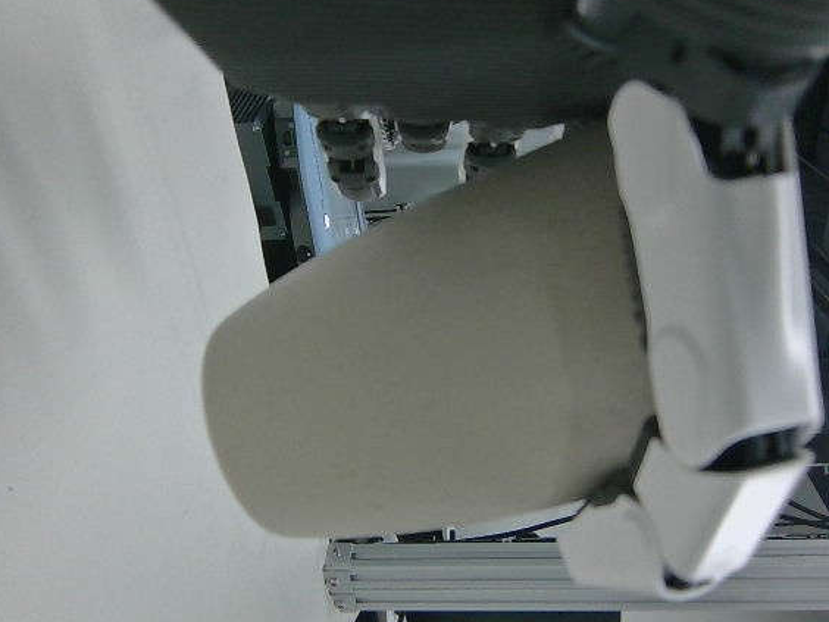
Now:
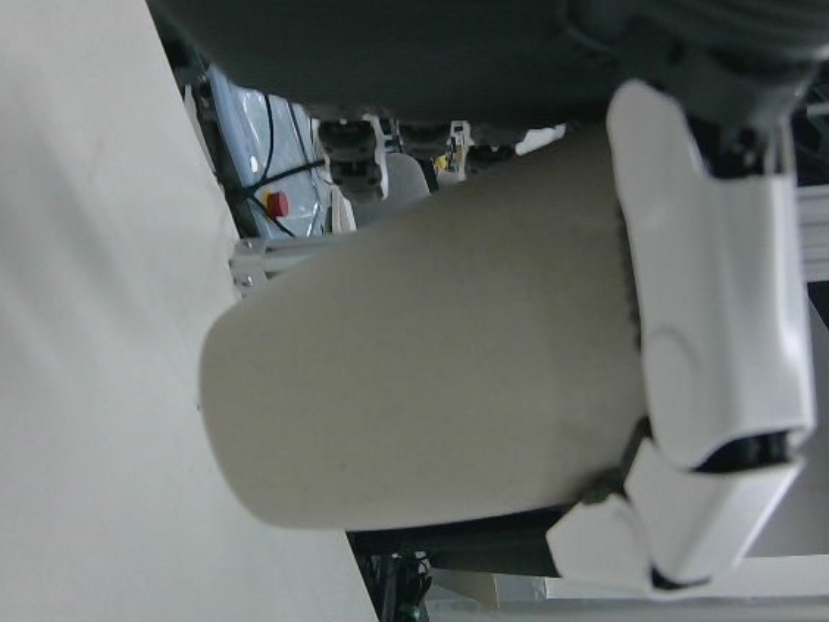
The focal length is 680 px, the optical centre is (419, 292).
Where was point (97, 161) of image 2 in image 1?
[265, 543]
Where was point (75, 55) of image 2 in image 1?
hidden
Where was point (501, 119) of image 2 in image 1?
on the gripper
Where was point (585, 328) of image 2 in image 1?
moved
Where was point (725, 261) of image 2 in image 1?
moved
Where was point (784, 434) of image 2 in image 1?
on the gripper
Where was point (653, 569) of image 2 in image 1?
on the gripper
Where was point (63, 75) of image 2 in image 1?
hidden
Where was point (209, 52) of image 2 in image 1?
on the gripper
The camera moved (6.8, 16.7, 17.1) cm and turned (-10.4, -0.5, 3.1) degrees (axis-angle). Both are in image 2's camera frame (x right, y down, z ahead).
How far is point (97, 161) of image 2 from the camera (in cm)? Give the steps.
In image 1: (265, 543)
Lens distortion: small
Corrected for the turn = (265, 543) rotated by (10.4, 0.5, -3.1) degrees = (288, 417)
Parallax in y = 417 - 161 = 256 px
Pixels from centre = 417 - 292 = 125 px
Depth = (focal length * move down - pixels from centre * move ahead) / parallax = (680 * 16.7 - 125 * 17.1) / 256 = (11356 - 2137.5) / 256 = 9218.5 / 256 = 36.0 cm
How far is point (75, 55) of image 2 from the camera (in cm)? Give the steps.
In image 1: hidden, so can't triangulate
Estimated depth ≈ 34.7 cm
